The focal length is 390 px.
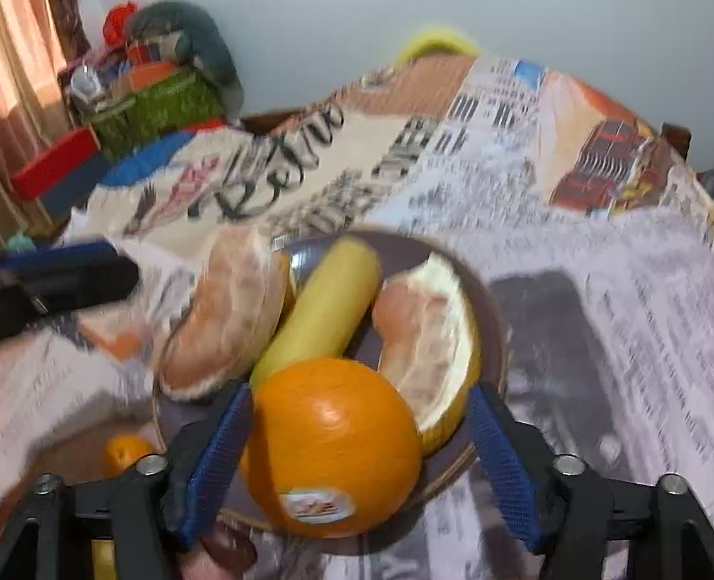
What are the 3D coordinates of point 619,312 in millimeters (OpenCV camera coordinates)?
(158, 13, 196)

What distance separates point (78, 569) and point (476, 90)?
1.903 ft

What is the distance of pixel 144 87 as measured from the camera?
1210 mm

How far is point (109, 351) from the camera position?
23.6 centimetres

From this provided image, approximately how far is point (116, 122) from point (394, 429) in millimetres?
1714

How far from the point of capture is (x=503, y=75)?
484mm

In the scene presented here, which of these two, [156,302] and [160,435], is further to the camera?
[156,302]

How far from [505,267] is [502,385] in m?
0.095

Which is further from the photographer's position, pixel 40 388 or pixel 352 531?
pixel 40 388

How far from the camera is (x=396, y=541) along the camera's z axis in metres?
0.135

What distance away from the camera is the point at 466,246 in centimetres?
25.4

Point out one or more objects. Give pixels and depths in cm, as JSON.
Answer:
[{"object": "big stickered orange", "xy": [331, 442], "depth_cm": 11.1}]

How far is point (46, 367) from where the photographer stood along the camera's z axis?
0.739ft

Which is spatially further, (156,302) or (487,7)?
(487,7)

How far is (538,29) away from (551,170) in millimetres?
1102

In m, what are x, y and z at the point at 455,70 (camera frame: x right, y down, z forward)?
(0.145, -0.325, 0.498)

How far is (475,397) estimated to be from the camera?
10.7cm

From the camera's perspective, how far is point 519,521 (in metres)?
0.067
